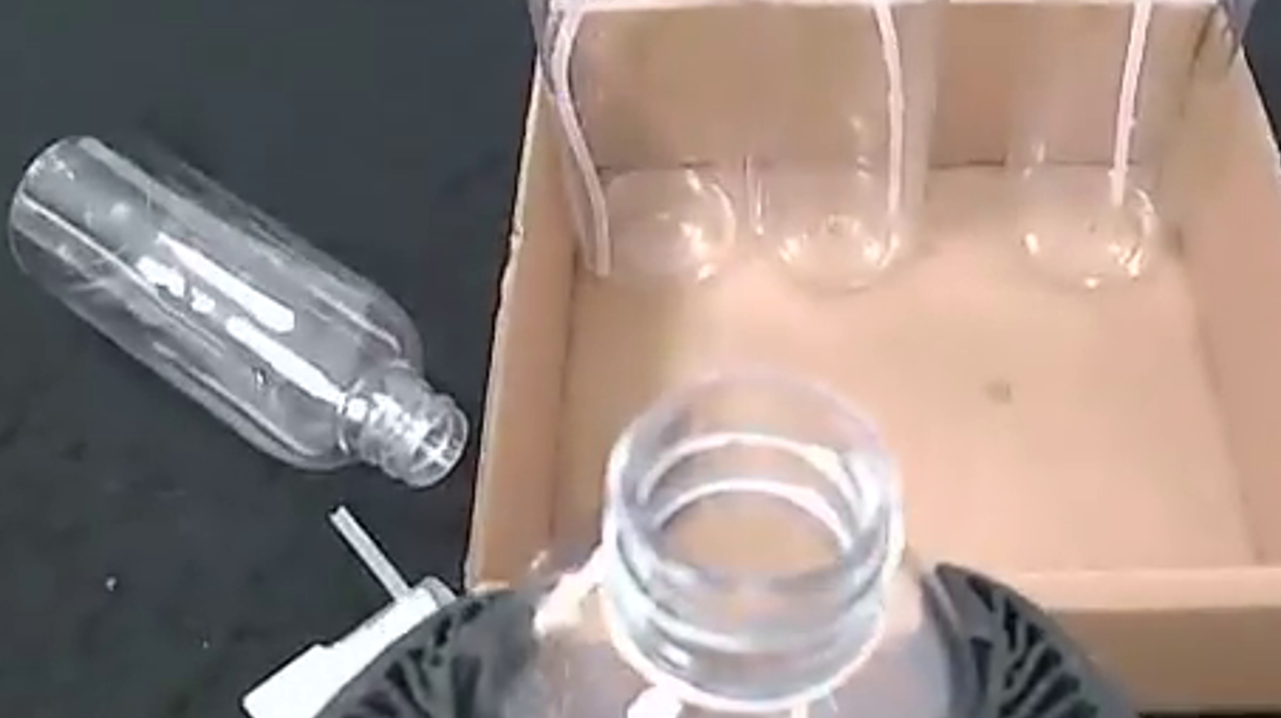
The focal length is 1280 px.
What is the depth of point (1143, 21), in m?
0.24
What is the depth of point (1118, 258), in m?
0.28
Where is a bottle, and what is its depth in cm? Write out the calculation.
Pixel: (287, 343)
Endpoints: (189, 395), (294, 237)
Apparent size = sqrt((294 - 189)**2 + (395 - 237)**2) = 190 px
Real size ~ 4.1 cm
Distance = focal length * real size / apparent size = 1280 * 4.1 / 190 = 27.6 cm
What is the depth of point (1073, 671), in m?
0.10
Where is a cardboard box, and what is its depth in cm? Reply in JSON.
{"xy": [1146, 456], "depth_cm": 26.2}
